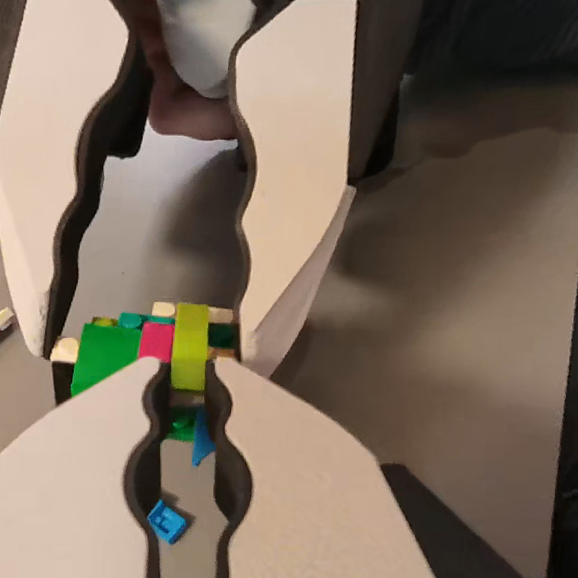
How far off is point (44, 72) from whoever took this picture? 14.8 cm.
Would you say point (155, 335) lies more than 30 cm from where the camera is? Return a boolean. False
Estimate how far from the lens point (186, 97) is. 20.9 cm.
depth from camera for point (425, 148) 27.0 cm.
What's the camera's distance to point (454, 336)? 21.5 cm.
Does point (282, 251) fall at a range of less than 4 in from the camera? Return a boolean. False
